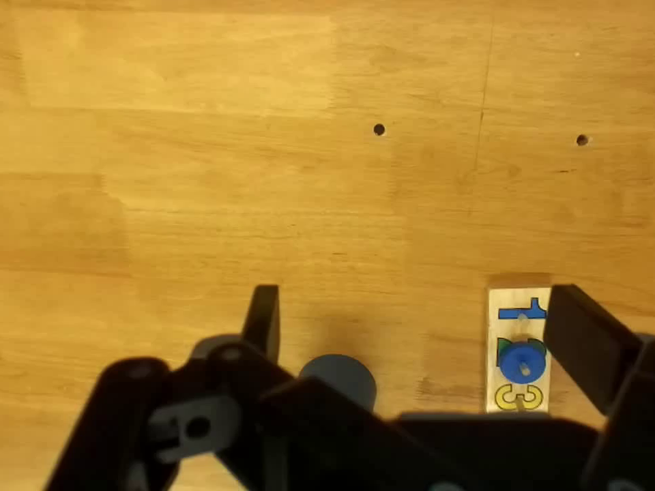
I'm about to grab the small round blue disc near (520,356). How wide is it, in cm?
roughly 3.9 centimeters
